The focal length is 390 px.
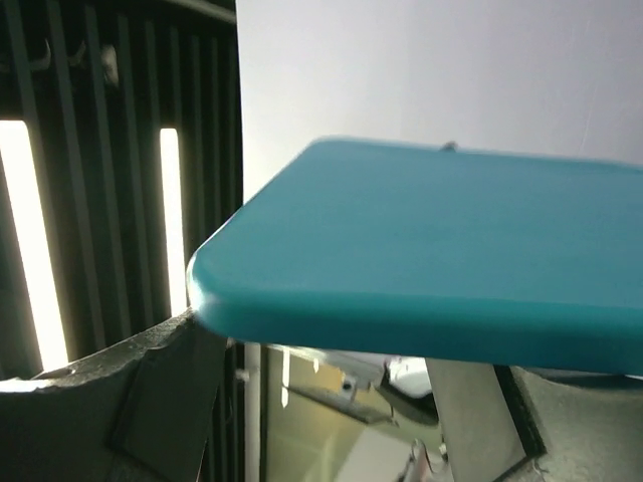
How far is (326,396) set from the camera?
35.40 inches

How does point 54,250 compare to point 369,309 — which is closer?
point 369,309

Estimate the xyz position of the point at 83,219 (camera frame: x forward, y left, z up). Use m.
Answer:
(1.810, 1.121, 0.120)

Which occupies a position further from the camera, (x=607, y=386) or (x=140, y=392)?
(x=140, y=392)

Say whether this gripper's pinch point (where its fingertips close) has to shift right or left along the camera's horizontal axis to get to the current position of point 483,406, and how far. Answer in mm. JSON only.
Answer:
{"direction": "right", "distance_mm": 36}

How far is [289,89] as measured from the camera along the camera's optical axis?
2.765ft

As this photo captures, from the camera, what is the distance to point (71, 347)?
1932 mm

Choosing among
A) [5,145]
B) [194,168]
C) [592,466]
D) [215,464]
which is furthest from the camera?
[215,464]

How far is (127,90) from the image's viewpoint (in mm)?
1861

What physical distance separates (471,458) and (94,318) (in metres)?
2.22

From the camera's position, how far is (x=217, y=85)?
2.39 metres

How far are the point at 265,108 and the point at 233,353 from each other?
2609 mm

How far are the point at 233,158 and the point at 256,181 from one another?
70.39 inches

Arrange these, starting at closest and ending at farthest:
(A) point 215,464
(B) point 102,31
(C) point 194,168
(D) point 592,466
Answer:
(D) point 592,466, (B) point 102,31, (C) point 194,168, (A) point 215,464

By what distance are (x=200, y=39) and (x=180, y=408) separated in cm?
252.2

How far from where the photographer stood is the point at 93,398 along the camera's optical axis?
6.4 cm

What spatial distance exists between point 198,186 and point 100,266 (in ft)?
2.37

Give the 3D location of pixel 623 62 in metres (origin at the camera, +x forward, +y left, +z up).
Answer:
(0.587, -0.449, 0.275)

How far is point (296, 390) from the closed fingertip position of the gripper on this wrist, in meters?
0.79

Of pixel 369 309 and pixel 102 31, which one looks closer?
pixel 369 309

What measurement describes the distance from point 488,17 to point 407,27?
137 mm

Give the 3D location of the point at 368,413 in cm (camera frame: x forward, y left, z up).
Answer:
(86.1, -9.4, -36.9)

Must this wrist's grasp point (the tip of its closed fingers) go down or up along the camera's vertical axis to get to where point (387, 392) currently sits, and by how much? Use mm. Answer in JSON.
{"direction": "down", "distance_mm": 181}

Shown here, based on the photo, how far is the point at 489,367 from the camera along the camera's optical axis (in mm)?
83

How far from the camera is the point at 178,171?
7.430ft

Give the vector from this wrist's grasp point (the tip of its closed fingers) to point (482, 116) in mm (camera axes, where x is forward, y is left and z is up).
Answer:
(544, -281, 247)

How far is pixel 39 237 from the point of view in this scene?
1637 mm
